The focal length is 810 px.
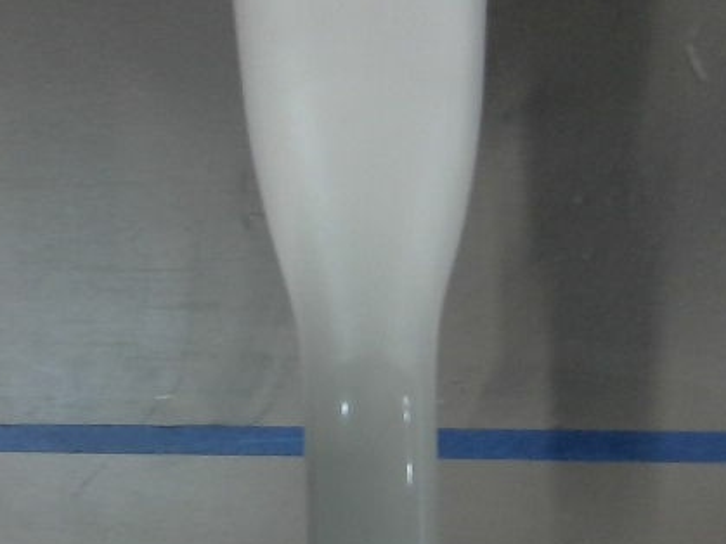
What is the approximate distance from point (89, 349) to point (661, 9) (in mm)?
181

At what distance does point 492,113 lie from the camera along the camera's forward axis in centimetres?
21.6

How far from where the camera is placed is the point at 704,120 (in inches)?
8.42

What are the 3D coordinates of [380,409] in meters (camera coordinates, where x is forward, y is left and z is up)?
(0.127, -0.003, -0.022)

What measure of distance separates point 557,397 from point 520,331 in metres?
0.023

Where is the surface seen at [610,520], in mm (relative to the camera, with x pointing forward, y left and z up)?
(242, -74, -75)

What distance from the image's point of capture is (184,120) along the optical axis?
21.9cm

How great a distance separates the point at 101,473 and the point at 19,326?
0.174 feet

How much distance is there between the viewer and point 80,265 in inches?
9.09

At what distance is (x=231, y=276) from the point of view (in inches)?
9.04

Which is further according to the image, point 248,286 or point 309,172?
point 248,286

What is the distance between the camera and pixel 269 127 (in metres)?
0.122

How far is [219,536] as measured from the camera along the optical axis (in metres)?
0.251

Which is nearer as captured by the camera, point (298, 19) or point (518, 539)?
point (298, 19)

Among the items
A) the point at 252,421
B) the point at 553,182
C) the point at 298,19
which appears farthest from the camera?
the point at 252,421

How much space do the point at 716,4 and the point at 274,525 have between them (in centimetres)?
19.0

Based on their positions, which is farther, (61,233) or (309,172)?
(61,233)

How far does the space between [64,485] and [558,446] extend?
0.154 metres

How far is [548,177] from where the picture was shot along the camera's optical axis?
0.219 meters

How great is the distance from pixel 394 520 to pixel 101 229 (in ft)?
0.453

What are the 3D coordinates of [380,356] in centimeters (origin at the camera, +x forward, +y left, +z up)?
(12.6, -0.3, -1.3)

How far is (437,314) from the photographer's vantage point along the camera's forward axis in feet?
0.436

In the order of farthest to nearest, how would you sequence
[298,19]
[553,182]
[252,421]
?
[252,421]
[553,182]
[298,19]
